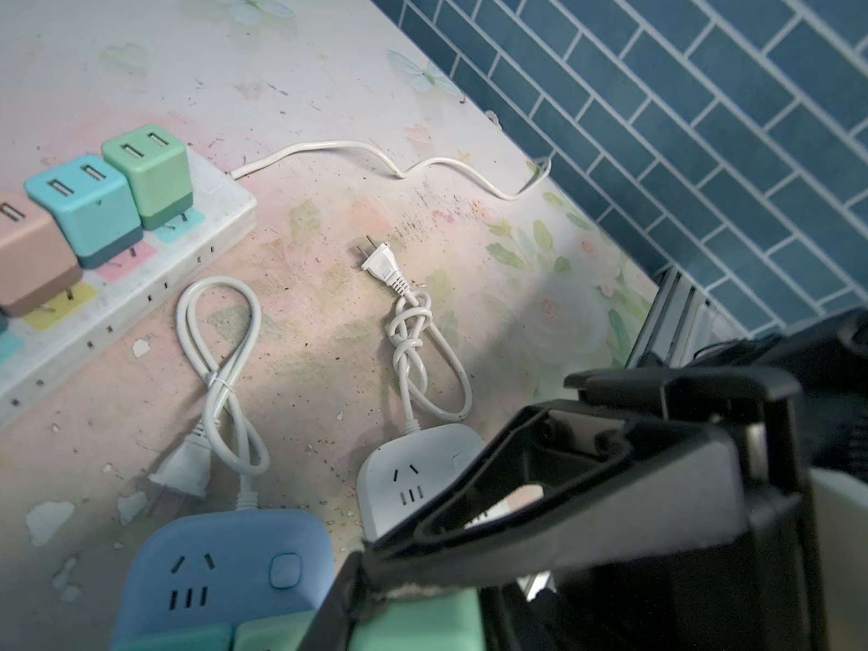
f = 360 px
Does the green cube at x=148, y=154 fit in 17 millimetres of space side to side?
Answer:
Nope.
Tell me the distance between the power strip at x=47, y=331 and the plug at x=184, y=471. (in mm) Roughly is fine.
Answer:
104
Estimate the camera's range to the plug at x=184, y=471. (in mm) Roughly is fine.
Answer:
215
